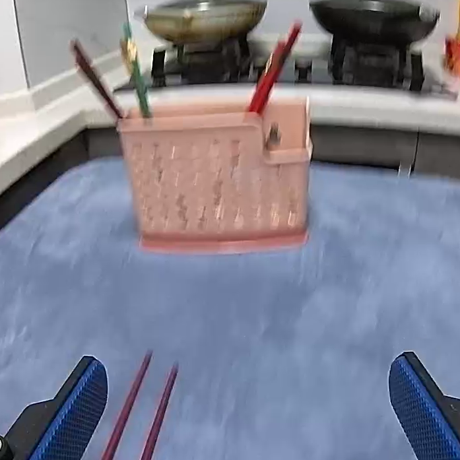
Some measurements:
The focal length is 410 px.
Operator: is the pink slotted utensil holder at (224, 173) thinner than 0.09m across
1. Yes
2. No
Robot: 2. No
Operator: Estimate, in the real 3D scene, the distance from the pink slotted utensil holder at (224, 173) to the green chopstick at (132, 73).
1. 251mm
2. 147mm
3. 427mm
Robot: 2. 147mm
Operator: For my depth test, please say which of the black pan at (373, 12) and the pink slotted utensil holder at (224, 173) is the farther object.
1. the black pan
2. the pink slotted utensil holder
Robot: 1. the black pan
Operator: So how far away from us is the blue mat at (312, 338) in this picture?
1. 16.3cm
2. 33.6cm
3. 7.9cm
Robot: 2. 33.6cm
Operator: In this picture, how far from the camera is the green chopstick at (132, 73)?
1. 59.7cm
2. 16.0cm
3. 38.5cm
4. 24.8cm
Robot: 3. 38.5cm
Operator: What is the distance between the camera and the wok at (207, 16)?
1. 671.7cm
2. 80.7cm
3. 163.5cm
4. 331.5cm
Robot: 2. 80.7cm
